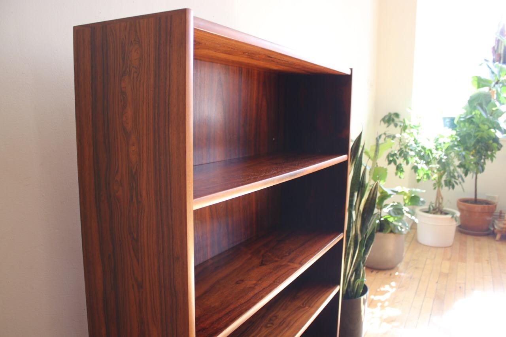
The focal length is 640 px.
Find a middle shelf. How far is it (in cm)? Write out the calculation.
Location: (252, 174)
Endpoints: (193, 187), (345, 154)
Size in the image = sqrt((345 - 193)^2 + (187 - 154)^2) = 156 px
Actual size ≈ 46.5 cm
Distance = focal length * actual size / size in the image = 640 * 46.5 / 156 = 190.8 cm
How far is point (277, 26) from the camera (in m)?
2.652
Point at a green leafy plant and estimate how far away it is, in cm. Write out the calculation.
Location: (358, 222)
Endpoints: (355, 298), (361, 134)
Size in the image = sqrt((361 - 355)^2 + (298 - 134)^2) = 164 px
Actual size ≈ 72.2 cm
Distance = focal length * actual size / size in the image = 640 * 72.2 / 164 = 281.8 cm
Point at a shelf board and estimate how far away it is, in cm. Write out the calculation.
Location: (252, 51)
Endpoints: (193, 36), (348, 74)
Size in the image = sqrt((348 - 193)^2 + (74 - 36)^2) = 160 px
Actual size ≈ 46.3 cm
Distance = focal length * actual size / size in the image = 640 * 46.3 / 160 = 185.2 cm
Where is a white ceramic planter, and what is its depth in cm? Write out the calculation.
Location: (436, 227)
Endpoints: (417, 227), (455, 228)
Size in the image = sqrt((455 - 417)^2 + (228 - 227)^2) = 38 px
Actual size ≈ 27.1 cm
Distance = focal length * actual size / size in the image = 640 * 27.1 / 38 = 456.4 cm
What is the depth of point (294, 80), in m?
2.478
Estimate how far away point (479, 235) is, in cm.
475.9
